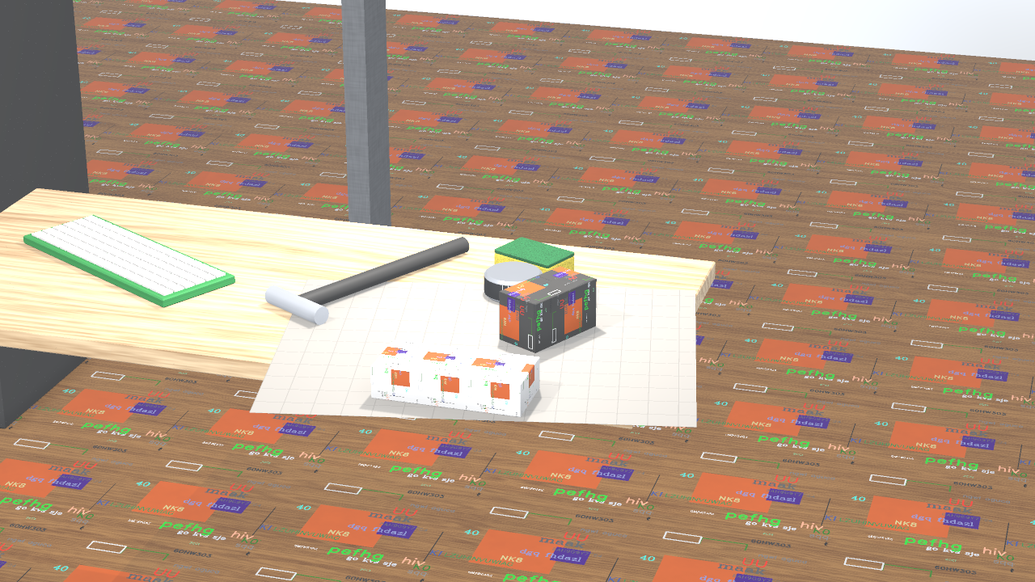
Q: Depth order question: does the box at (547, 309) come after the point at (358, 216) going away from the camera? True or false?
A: false
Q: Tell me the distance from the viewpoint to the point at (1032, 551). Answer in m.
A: about 4.07 meters
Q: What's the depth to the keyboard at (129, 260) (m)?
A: about 3.13 meters
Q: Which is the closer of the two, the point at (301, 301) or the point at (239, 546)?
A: the point at (301, 301)
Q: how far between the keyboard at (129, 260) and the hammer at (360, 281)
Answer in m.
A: about 0.36 meters
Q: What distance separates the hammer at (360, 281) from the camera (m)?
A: about 3.04 meters
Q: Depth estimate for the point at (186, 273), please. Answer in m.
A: about 3.08 meters
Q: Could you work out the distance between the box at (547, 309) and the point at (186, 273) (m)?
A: about 0.58 meters
